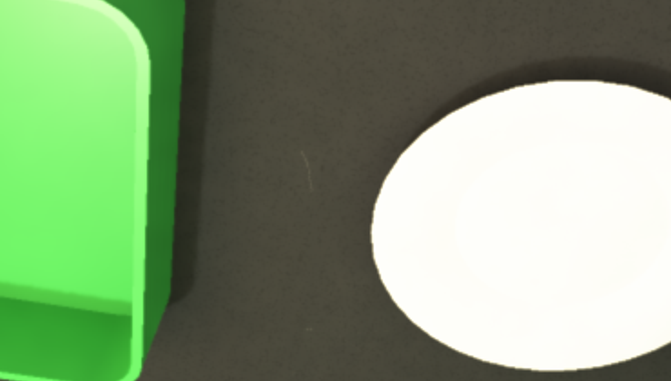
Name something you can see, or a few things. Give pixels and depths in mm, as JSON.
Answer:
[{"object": "plate", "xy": [564, 225], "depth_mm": 482}]

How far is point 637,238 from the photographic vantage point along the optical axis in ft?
1.580

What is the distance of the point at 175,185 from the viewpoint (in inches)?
19.74

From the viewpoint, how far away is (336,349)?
22.56 inches

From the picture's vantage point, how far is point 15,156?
50.0 cm

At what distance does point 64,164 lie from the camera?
1.637 feet
